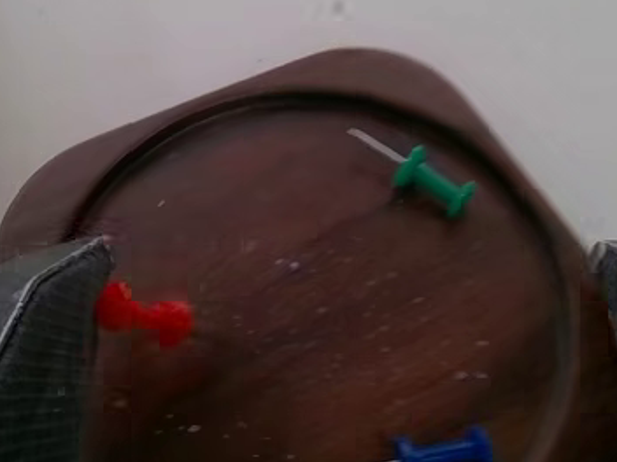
1. Can you measure the surface at [279, 63] to the surface at [395, 420] (cm)? Return JSON.
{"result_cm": 8.7}
2. How far away from the viewer does the surface at [395, 420] sit (cm)? Return JSON.
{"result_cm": 11.0}
3. How far do you reckon the surface at [377, 63] is from the surface at [425, 328] (cm)? Return JSON.
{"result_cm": 5.8}
